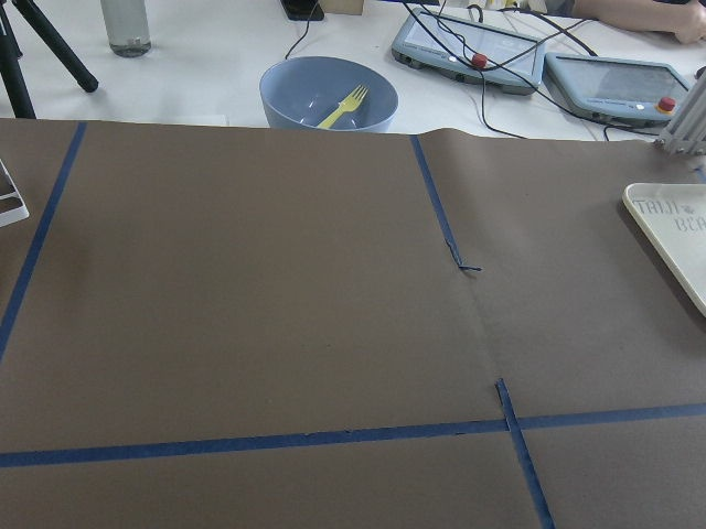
**How far away does the surface at (598, 367) sit from the point where this was shot (cm)? Round it.**
46 centimetres.

**Tell me the distance from the viewpoint to the surface at (492, 100). I need it in cm. Round it.**
96 centimetres.

**Which of the surface at (535, 272) and the surface at (110, 50) is the camera farther from?**
The surface at (110, 50).

**How do the surface at (177, 245) and the surface at (578, 474) compare, which is closer to the camera?**
The surface at (578, 474).

**Please determine how far apart the surface at (598, 367) and the surface at (270, 191) are. I need it in cm. Round it.**
37 centimetres.

**Distance of the surface at (270, 191) from camera < 30 centimetres? Write 1 for yes and 0 for no.**
0

